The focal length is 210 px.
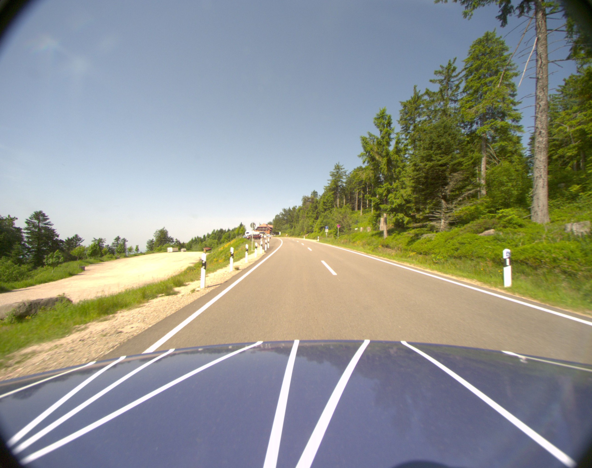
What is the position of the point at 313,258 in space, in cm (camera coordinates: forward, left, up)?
(1384, -109, -150)

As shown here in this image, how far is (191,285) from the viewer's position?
24.5ft

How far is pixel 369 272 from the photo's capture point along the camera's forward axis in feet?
29.0

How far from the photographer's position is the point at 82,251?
51.9m

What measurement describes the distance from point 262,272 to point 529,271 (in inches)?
369

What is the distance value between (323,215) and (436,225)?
6263 centimetres

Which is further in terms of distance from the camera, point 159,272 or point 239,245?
point 239,245

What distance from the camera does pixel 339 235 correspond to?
37.2m

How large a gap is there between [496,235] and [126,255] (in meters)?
97.6

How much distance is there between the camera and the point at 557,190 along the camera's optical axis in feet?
42.6

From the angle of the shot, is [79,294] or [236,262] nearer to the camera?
[236,262]

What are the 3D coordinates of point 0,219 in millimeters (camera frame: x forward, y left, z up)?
(64309, 91827, 5241)

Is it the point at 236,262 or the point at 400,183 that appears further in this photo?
the point at 400,183

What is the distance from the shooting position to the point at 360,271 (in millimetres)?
9109

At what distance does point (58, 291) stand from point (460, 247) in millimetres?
34554

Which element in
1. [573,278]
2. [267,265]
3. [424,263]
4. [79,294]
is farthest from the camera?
[79,294]

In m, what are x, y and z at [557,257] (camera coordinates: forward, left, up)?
(6.23, -7.81, -0.64)

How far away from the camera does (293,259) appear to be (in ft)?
45.0

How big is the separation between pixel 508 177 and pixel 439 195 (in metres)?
5.31

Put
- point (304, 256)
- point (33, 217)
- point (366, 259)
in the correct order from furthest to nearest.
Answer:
point (33, 217)
point (304, 256)
point (366, 259)

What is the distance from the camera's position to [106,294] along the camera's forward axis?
768 inches

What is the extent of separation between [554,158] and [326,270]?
254 ft

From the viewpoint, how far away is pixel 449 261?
989 centimetres
